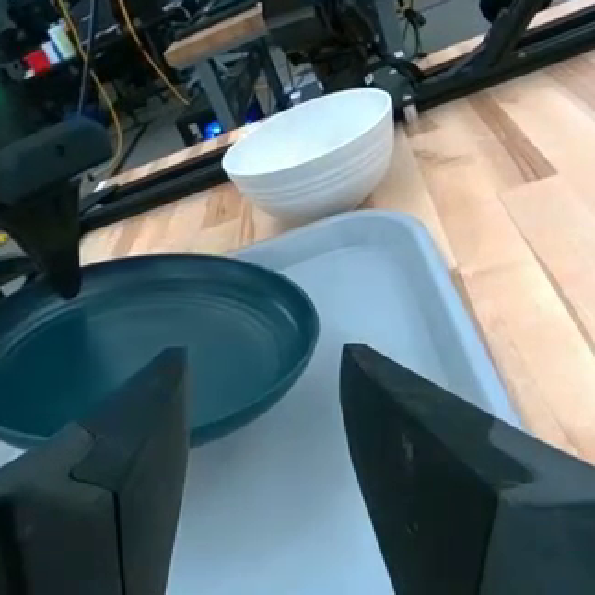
Of the two candidates, the tray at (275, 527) and the dark round plate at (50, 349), the one nearest the TCP is the tray.
